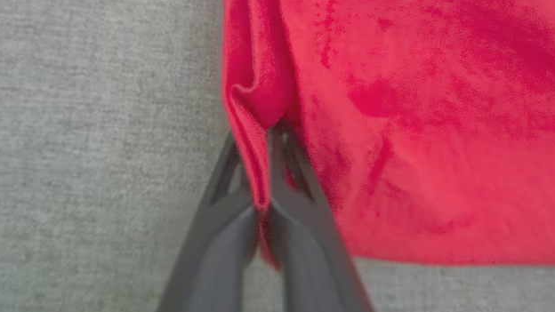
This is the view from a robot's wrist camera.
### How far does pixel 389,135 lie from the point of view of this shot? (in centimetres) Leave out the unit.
13.1

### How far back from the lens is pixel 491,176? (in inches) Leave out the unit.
5.4

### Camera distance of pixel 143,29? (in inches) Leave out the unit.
4.9

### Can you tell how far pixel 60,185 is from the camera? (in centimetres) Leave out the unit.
11.1

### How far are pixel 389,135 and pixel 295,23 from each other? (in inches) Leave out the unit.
1.7

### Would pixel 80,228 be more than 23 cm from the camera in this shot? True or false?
false

